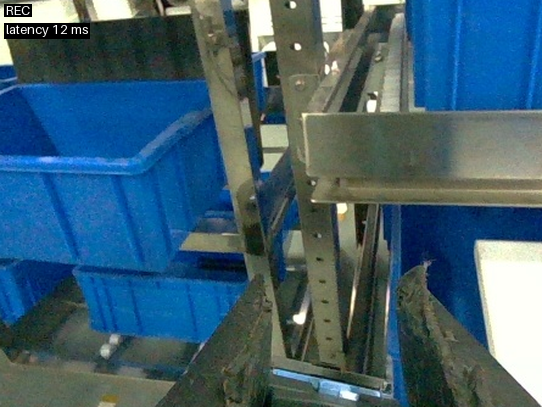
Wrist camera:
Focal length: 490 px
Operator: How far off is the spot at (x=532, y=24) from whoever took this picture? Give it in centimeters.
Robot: 40.9 cm
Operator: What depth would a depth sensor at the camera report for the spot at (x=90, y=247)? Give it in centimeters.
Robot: 67.0 cm
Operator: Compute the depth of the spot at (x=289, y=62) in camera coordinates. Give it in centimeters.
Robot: 59.3 cm
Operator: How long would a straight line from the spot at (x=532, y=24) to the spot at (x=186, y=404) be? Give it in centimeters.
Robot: 45.7 cm
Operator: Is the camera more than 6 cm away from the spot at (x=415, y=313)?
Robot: yes
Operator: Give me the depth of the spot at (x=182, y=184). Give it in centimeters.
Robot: 68.1 cm
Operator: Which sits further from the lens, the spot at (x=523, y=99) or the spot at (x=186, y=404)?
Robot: the spot at (x=523, y=99)
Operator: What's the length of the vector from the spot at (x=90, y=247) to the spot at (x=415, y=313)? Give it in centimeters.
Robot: 64.4 cm
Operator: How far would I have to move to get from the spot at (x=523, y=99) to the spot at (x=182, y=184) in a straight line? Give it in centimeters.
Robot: 43.7 cm
